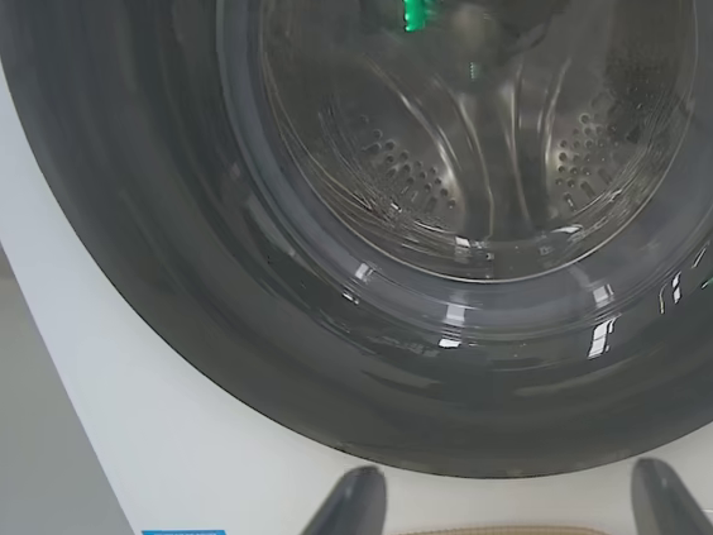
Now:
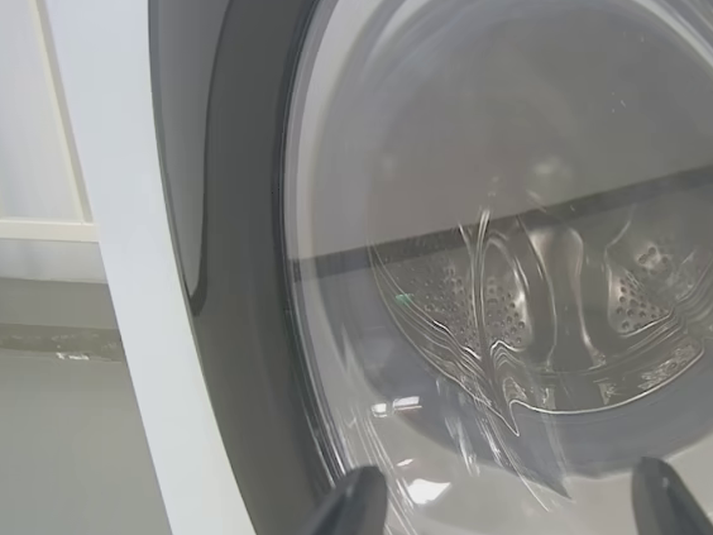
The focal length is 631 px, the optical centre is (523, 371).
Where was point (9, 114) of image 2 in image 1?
out of view
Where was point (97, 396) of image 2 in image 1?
[10, 321]
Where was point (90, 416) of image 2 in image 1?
[4, 343]
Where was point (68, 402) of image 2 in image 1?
out of view
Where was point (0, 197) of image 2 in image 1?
out of view
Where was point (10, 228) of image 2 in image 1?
out of view
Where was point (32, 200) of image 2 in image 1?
out of view
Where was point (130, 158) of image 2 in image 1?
out of view
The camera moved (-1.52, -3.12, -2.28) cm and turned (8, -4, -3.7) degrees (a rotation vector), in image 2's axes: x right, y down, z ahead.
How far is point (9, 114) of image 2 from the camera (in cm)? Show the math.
Match in image 1: out of view, so can't triangulate
Estimated depth ≈ 103.8 cm
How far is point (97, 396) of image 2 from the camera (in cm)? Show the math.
Match in image 1: (10, 321)
Lens distortion: too large to triangulate
Estimated depth ≈ 105.3 cm
